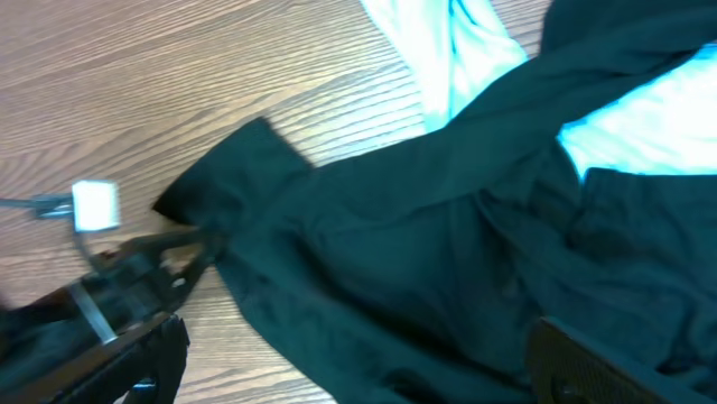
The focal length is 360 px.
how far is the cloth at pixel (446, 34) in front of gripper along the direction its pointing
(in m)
0.30m

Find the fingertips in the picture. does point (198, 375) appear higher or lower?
Lower

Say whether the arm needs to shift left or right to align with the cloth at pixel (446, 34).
Right

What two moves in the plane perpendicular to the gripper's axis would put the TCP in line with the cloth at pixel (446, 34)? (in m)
0.08m to the right and 0.07m up

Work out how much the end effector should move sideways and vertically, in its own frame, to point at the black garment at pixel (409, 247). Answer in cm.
5cm to the right and 11cm down

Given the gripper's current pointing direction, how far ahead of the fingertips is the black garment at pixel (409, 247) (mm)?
219mm

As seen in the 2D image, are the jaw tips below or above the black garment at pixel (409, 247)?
Below

